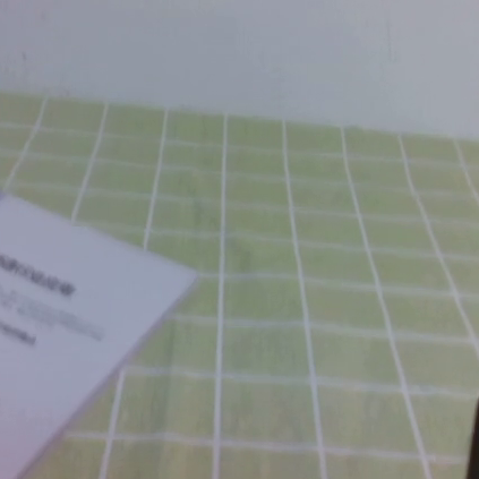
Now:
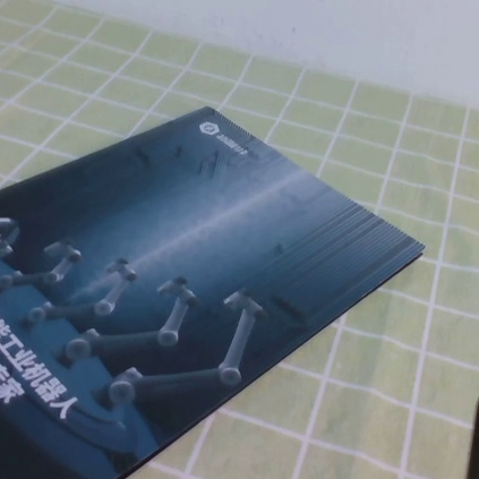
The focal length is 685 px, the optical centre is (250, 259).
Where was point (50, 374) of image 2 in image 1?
out of view
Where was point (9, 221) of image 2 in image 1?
out of view
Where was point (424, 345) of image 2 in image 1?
[218, 368]
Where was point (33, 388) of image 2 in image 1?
out of view
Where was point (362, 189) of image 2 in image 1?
[128, 214]
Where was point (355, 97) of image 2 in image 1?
[106, 120]
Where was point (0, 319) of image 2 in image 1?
out of view
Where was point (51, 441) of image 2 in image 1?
out of view
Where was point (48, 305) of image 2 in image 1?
out of view
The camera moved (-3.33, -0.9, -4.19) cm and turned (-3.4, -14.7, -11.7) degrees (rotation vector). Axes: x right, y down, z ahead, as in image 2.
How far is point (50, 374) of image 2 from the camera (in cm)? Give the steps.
Same point in image 1: out of view, so can't triangulate
Estimated depth: about 33.6 cm
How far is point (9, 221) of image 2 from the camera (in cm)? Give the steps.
Same point in image 1: out of view, so can't triangulate
Estimated depth: about 40.7 cm
